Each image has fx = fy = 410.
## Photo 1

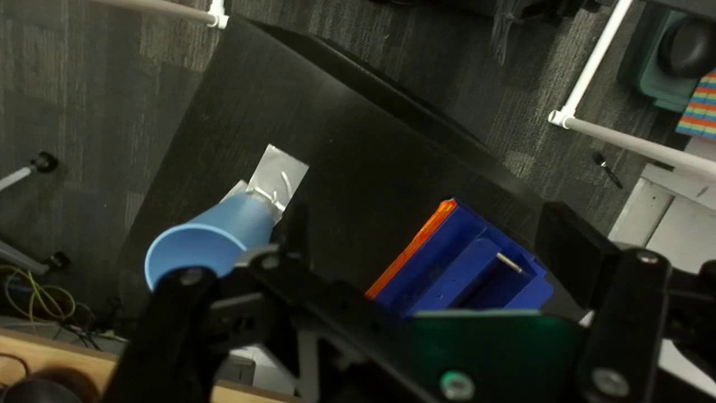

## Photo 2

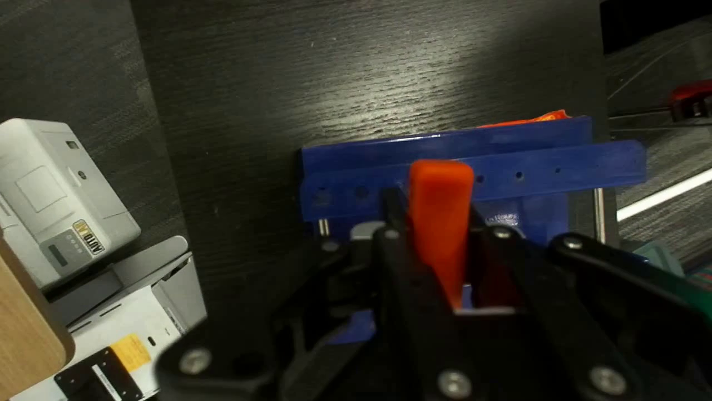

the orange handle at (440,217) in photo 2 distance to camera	0.4 ft
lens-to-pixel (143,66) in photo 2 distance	4.1 ft
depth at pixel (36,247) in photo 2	3.6 ft
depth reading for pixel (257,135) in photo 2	0.9 ft
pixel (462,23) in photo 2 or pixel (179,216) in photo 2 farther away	Pixel (179,216) in photo 2
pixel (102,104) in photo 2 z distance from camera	4.1 ft
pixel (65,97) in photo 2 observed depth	4.1 ft
